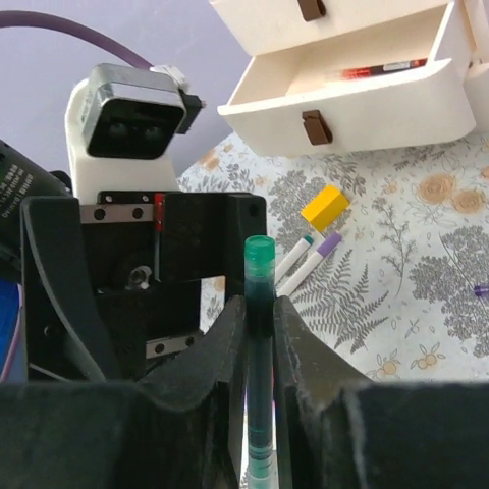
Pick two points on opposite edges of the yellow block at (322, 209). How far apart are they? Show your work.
Real size ~ 5.1 cm
Edge pixels: (309, 223), (340, 192)
Size in pixels = sqrt((340 - 309)**2 + (223 - 192)**2) = 44 px
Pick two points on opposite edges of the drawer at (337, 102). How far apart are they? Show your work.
Real size ~ 24.8 cm
Edge pixels: (235, 131), (469, 66)
Size in pixels = sqrt((469 - 235)**2 + (131 - 66)**2) = 243 px
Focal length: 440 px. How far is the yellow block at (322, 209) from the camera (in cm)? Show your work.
Depth = focal length * real size / size in pixels = 440 * 5.1 / 44 = 51.0 cm
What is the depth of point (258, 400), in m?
0.154
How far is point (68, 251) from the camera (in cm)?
18.6
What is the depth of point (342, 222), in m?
0.518
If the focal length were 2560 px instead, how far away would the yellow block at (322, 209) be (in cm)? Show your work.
Depth = focal length * real size / size in pixels = 2560 * 5.1 / 44 = 296.7 cm
